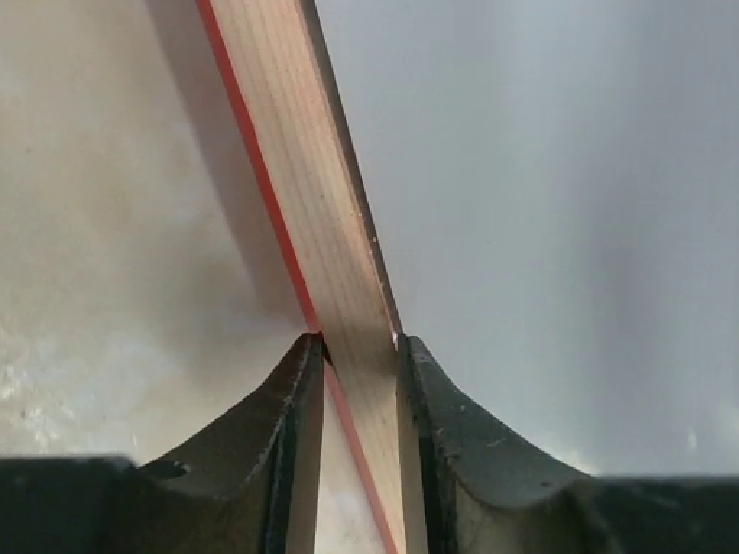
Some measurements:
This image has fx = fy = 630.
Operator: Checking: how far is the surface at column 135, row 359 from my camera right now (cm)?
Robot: 14.8
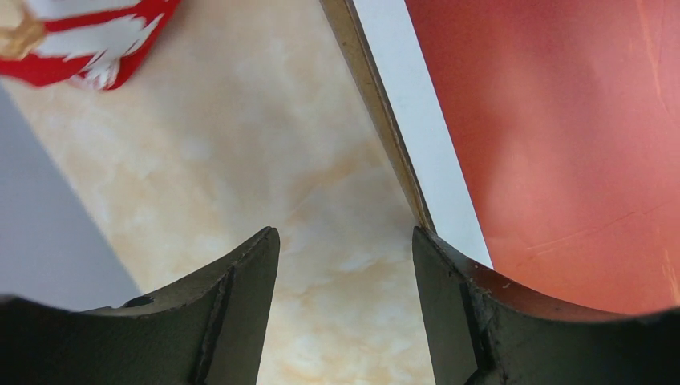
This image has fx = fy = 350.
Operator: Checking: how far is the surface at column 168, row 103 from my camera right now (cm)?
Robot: 16.3
